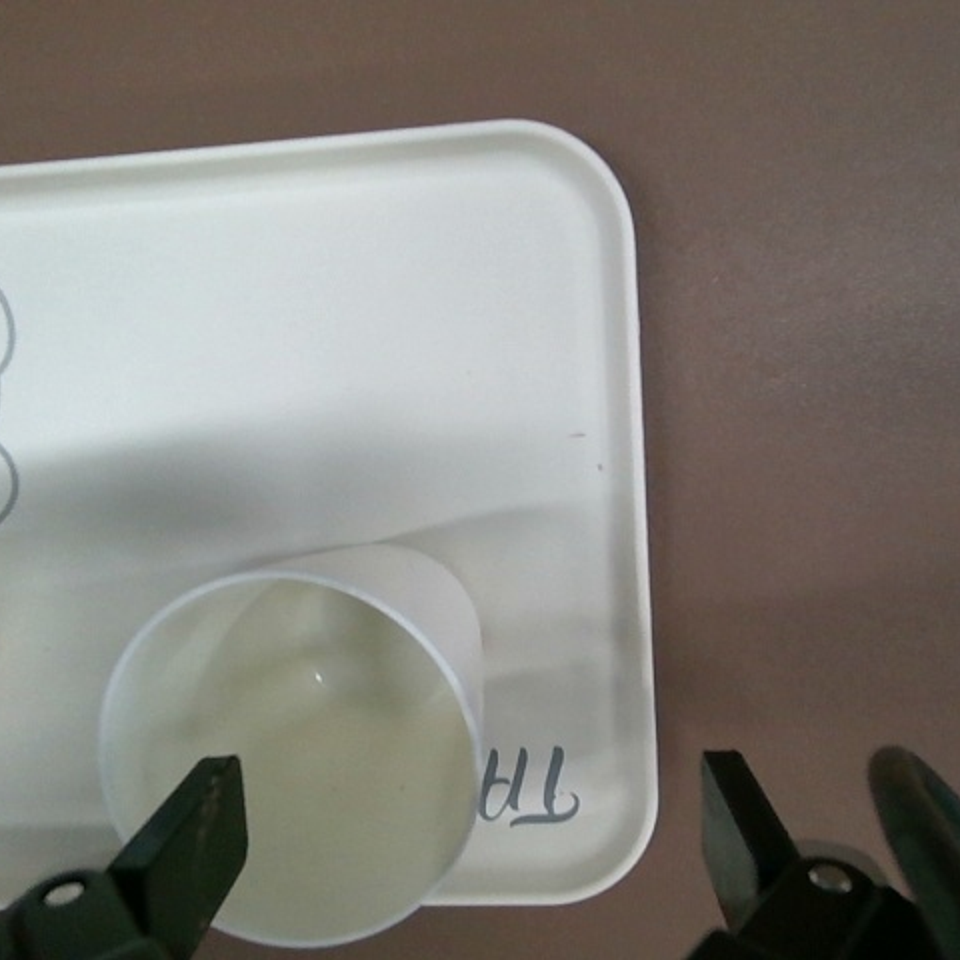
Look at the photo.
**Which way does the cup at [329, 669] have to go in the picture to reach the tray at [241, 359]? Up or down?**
up

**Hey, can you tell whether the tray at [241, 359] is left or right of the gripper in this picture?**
left

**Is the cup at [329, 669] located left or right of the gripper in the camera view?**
left

